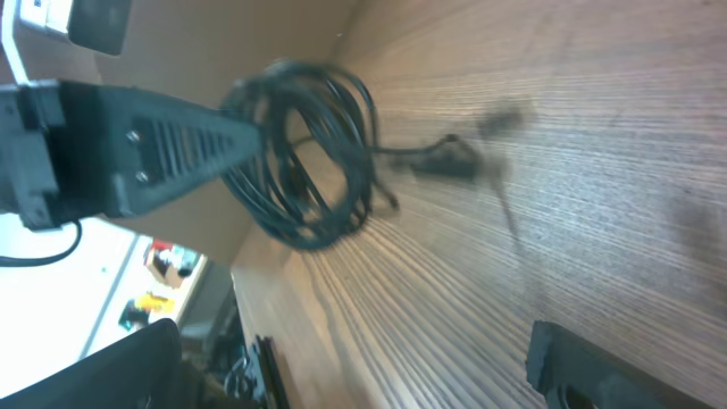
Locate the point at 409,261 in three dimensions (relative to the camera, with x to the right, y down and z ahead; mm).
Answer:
(44, 52, 329)

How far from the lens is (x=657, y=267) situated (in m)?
0.174

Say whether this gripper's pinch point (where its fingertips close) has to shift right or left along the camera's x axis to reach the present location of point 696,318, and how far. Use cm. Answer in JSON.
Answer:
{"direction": "right", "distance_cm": 14.4}

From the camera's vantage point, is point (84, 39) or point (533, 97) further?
point (533, 97)

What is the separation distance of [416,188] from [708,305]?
0.776 feet

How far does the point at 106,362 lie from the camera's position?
68mm

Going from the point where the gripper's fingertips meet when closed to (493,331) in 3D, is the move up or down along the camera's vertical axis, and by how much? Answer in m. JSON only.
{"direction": "down", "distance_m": 0.046}

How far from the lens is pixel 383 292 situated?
34.4 centimetres

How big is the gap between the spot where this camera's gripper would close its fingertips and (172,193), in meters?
0.141

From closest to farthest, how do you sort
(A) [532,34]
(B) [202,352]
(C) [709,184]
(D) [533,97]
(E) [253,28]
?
(C) [709,184] < (D) [533,97] < (A) [532,34] < (E) [253,28] < (B) [202,352]

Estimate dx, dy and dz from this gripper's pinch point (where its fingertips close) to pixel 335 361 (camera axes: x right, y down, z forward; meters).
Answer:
(-0.024, 0.122, 0.270)

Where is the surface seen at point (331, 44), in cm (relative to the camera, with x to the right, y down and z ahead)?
(-6.6, -36.3, 84.0)

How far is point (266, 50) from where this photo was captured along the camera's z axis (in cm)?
79.3

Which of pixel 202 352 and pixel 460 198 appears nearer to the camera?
pixel 460 198

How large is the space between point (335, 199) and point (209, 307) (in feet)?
6.279

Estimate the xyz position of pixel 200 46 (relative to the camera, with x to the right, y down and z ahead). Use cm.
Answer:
(-32.5, -32.1, 74.6)

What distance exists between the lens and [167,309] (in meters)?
2.055

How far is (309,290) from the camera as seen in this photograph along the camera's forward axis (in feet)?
1.559

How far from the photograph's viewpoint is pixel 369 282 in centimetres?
36.8

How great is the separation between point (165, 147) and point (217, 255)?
73.6 cm

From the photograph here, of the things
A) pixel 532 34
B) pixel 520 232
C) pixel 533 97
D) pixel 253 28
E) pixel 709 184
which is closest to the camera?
pixel 709 184

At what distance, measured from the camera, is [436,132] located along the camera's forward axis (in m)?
0.371

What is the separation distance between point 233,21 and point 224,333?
1.932 m

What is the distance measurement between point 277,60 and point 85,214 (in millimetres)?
701

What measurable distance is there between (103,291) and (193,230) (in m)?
1.933

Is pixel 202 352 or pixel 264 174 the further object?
pixel 202 352

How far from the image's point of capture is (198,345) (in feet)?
7.098
